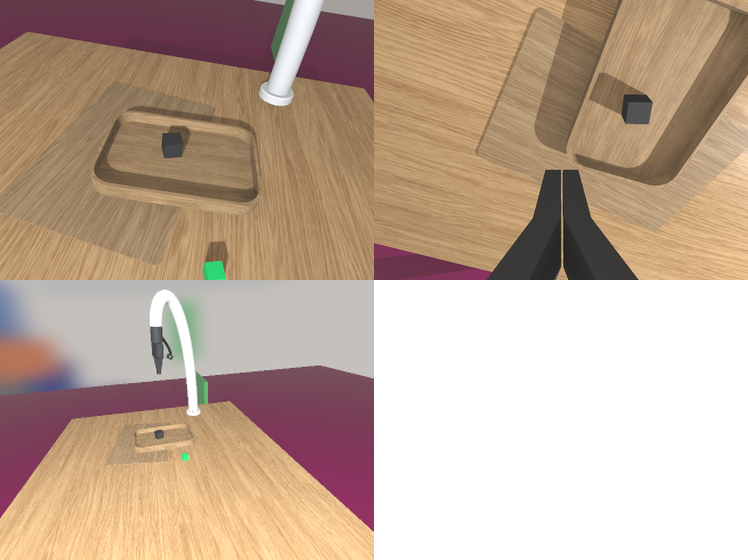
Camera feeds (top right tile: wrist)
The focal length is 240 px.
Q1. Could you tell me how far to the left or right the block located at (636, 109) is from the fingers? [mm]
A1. 109 millimetres to the right

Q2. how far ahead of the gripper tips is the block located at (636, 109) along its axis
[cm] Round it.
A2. 26 centimetres

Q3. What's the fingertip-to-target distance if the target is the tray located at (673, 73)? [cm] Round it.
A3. 33 centimetres

